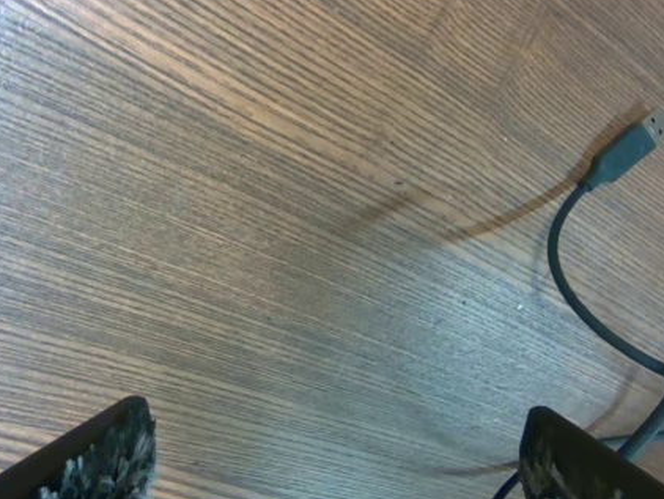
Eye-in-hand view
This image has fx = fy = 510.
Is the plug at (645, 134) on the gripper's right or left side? Right
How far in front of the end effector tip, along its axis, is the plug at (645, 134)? 15.8cm
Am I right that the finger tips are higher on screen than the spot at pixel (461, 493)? Yes
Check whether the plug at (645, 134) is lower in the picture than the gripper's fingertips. No
